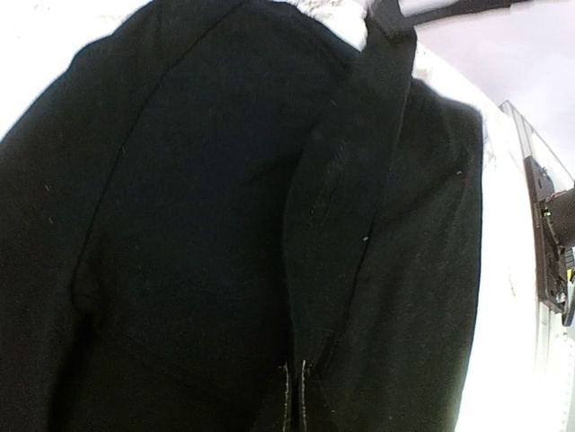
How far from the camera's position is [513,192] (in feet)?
0.842

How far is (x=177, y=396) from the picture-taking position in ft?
0.328

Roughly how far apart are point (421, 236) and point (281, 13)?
0.658ft

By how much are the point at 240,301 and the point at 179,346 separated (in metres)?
0.032

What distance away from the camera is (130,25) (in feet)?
0.474

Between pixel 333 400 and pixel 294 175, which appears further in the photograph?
pixel 294 175

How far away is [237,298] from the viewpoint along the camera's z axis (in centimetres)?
12.4

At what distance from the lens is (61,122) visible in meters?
0.113

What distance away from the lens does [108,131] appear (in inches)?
4.94

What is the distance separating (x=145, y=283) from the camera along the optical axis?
11.2cm

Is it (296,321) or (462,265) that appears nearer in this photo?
(296,321)

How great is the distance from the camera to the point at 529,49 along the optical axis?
0.924 feet

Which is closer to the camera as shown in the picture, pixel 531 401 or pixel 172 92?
pixel 172 92

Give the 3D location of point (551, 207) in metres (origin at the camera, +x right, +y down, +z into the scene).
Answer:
(0.287, -0.016, 0.253)

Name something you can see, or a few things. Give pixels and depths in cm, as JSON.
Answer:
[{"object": "black cloth", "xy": [198, 198], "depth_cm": 13.3}]

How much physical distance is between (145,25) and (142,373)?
0.196 metres

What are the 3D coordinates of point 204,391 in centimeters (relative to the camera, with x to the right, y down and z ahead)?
(-3.5, 6.7, 10.5)

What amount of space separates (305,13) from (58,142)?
21.9 centimetres
